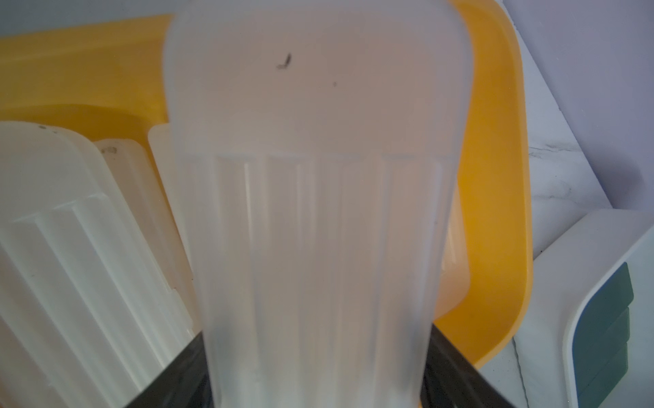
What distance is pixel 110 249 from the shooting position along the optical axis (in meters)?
0.116

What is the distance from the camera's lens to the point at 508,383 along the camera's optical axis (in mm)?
330

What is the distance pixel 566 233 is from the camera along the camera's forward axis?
30.7cm

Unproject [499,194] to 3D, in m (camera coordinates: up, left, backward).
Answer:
(0.005, -0.149, -0.193)

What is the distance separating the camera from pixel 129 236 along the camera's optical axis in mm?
125

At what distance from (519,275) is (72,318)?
30.7 centimetres

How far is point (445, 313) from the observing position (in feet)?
0.725

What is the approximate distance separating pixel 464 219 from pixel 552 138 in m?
0.193

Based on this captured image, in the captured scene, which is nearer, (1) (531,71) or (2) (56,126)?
(2) (56,126)

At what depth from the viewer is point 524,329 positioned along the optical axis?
0.915ft

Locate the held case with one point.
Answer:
(314,212)

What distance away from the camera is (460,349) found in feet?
0.631

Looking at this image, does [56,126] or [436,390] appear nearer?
[436,390]

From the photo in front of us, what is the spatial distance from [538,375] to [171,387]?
1.373ft

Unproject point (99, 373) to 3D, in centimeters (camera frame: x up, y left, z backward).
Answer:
(-8.6, 11.8, -12.1)

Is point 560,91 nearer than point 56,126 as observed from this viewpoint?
No

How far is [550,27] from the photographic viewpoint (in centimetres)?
24.7

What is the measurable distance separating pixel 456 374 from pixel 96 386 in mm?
174
